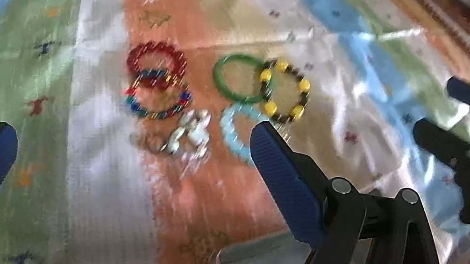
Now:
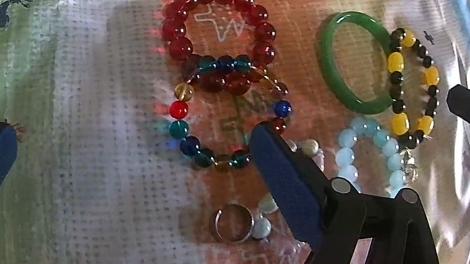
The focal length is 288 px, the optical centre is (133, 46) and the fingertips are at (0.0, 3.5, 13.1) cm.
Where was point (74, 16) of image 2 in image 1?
[83, 52]
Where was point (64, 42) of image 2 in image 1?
[77, 63]
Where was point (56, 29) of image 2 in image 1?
[73, 57]
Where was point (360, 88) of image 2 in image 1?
[240, 90]
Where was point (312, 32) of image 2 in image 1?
[212, 64]
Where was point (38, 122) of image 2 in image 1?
[63, 95]
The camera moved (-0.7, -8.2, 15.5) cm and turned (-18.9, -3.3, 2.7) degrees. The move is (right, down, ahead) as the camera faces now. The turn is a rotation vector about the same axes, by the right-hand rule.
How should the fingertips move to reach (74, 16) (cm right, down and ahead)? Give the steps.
Same point in image 1: (83, 52)
Lens distortion: small
Corrected for the turn = (83, 52) rotated by (18.9, 3.3, -2.7) degrees = (96, -43)
Parallax in y = -43 - 16 = -59 px
Pixels from centre = -43 - 46 = -89 px
Depth = (focal length * move down - pixels from centre * move ahead) / parallax = (288 * (-8.2) - (-89) * 15.5) / (-59) = (-2361.6 - (-1379.5)) / (-59) = -982.1 / (-59) = 16.6 cm
Right of the camera = (x - centre x) * depth / focal length = (74 - 133) * 16.6 / 288 = -3.4 cm
Down from the camera = (y - centre y) * depth / focal length = (16 - 46) * 16.6 / 288 = -1.7 cm
From the fingertips = (right, down, depth) - fingertips = (-3.4, -1.7, 16.6) - (0.0, 3.5, 13.1) = (-3.4, -5.2, 3.5) cm
Would the fingertips close on that exact spot? no
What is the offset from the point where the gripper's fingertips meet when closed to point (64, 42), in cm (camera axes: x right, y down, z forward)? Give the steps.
Same point in image 1: (77, 63)
Lens distortion: small
Corrected for the turn = (77, 63) rotated by (18.9, 3.3, -2.7) degrees = (91, -31)
Parallax in y = -31 - 42 = -73 px
Pixels from centre = -31 - 46 = -77 px
Depth = (focal length * move down - pixels from centre * move ahead) / parallax = (288 * (-8.2) - (-77) * 15.5) / (-73) = (-2361.6 - (-1193.5)) / (-73) = -1168.1 / (-73) = 16.0 cm
Right of the camera = (x - centre x) * depth / focal length = (64 - 133) * 16.0 / 288 = -3.8 cm
Down from the camera = (y - centre y) * depth / focal length = (42 - 46) * 16.0 / 288 = -0.2 cm
From the fingertips = (right, down, depth) - fingertips = (-3.8, -0.2, 16.0) - (0.0, 3.5, 13.1) = (-3.8, -3.7, 2.9) cm
Would the fingertips close on that exact spot? no
